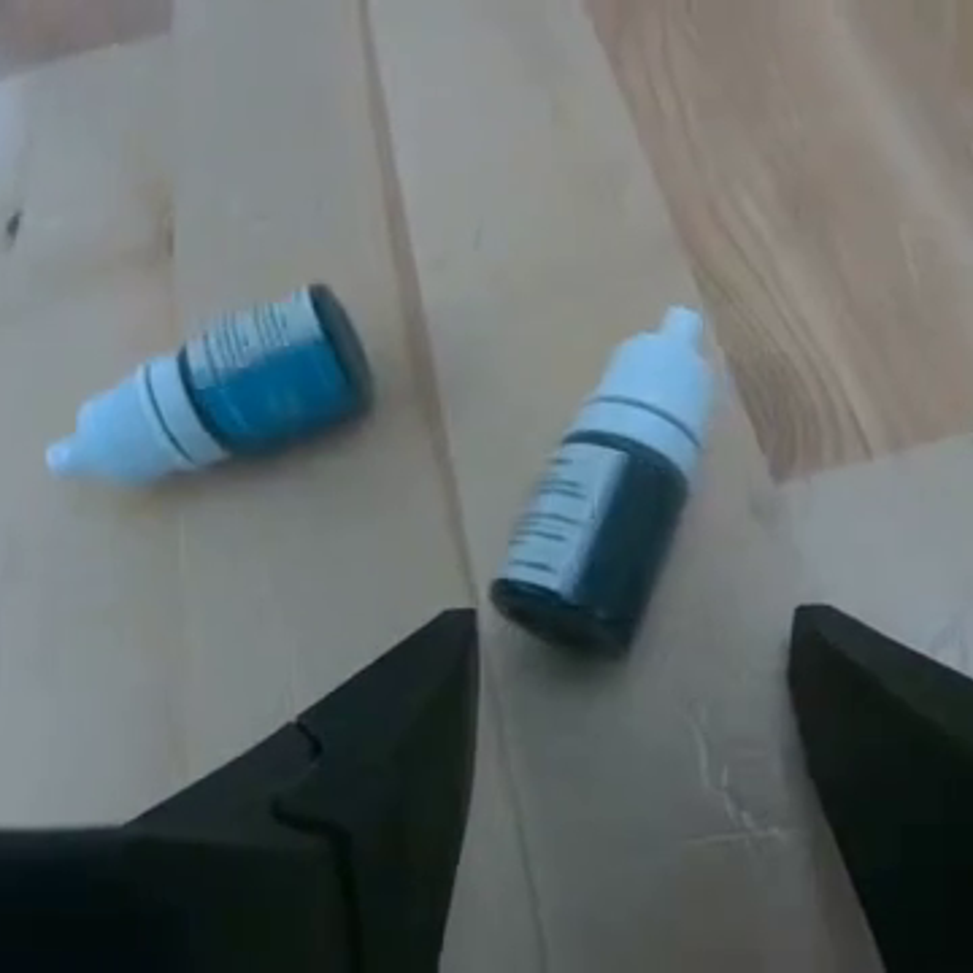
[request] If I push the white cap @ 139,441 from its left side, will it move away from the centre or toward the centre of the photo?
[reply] toward the centre
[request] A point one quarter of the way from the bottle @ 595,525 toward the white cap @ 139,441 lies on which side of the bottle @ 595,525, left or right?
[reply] left
